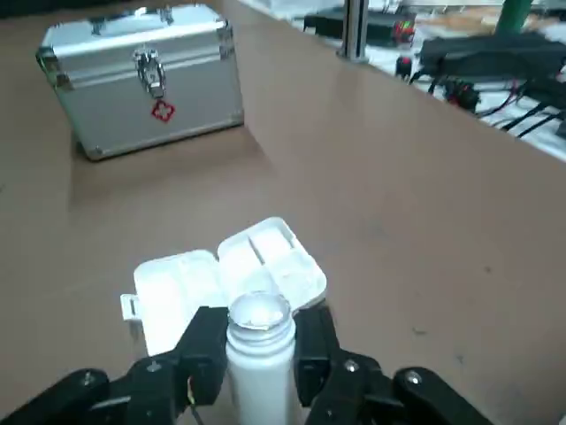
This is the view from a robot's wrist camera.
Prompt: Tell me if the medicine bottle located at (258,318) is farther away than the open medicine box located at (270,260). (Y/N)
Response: N

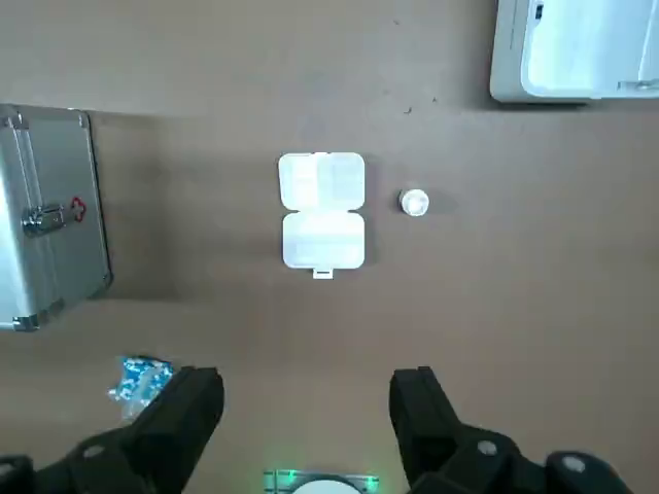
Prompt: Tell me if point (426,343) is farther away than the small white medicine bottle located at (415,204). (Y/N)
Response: Y

